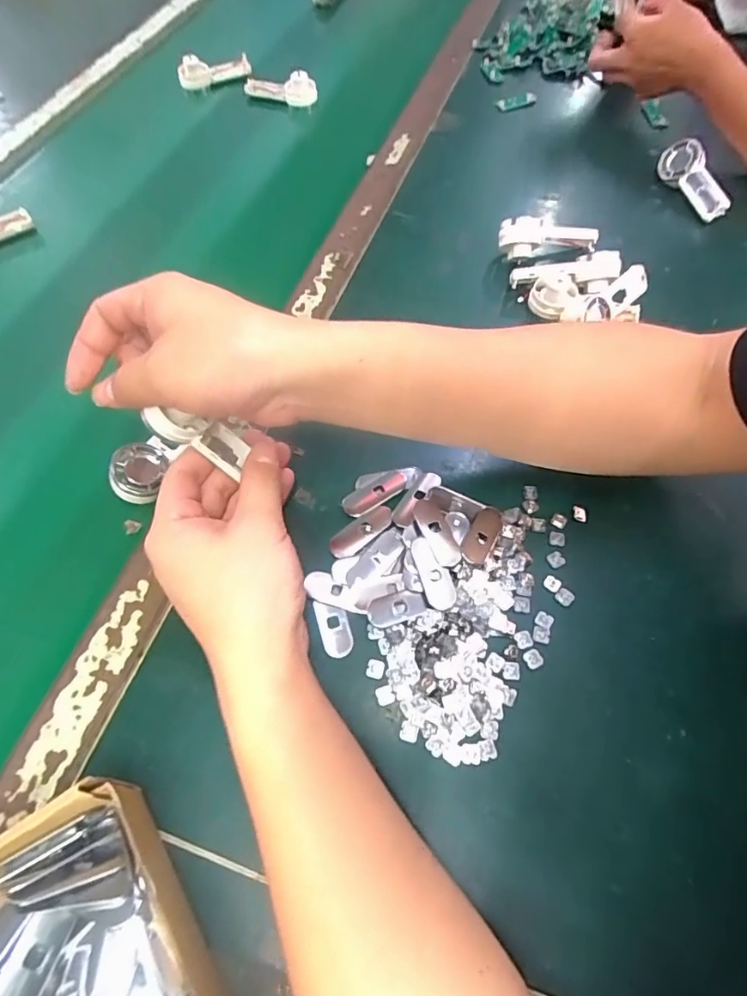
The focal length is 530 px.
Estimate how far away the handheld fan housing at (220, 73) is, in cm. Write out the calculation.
Endpoints: (177, 72), (252, 72)
Actual span ≈ 9.2 cm
Span in pixels = 252 - 177 = 75 px
Distance from the camera = focal length · actual span / span in pixels = 530 · 9.2 / 75 = 65.0 cm
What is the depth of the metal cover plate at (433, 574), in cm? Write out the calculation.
Endpoints: (419, 537), (446, 610)
Actual span ≈ 5.1 cm
Span in pixels = √((446 - 419)² + (610 - 537)²) = 78 px
Distance from the camera = focal length · actual span / span in pixels = 530 · 5.1 / 78 = 34.7 cm
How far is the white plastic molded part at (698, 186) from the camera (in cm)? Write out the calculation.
Endpoints: (671, 145), (711, 222)
Actual span ≈ 9.0 cm
Span in pixels = √((711 - 671)² + (222 - 145)²) = 87 px
Distance from the camera = focal length · actual span / span in pixels = 530 · 9.0 / 87 = 54.8 cm
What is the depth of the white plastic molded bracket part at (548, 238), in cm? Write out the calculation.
Endpoints: (497, 242), (597, 230)
Actual span ≈ 9.4 cm
Span in pixels = √((597 - 497)² + (242 - 230)²) = 101 px
Distance from the camera = focal length · actual span / span in pixels = 530 · 9.4 / 101 = 49.3 cm
